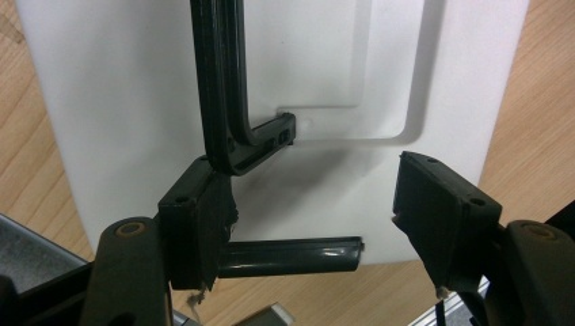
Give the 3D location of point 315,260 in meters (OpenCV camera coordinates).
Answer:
(0.013, 0.044, 0.135)

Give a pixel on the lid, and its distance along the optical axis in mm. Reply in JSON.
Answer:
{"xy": [122, 102], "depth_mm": 108}

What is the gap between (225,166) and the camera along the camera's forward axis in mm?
65

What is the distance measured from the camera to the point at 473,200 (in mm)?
71

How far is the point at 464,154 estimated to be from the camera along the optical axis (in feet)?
0.410

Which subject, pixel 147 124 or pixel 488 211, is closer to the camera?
pixel 488 211

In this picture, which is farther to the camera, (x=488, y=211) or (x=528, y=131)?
(x=528, y=131)

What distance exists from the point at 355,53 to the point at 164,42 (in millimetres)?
69

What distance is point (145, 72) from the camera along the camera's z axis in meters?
0.105

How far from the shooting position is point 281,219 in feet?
0.434

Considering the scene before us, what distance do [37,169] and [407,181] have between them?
0.528 ft

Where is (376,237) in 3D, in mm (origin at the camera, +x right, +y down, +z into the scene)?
(42, 35, 138)

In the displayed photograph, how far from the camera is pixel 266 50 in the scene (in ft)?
0.353

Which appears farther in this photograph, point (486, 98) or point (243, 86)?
point (486, 98)

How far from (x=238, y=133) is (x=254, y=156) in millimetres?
11

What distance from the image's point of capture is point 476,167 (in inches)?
5.02

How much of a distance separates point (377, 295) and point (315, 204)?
96 mm

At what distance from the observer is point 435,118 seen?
4.68 inches
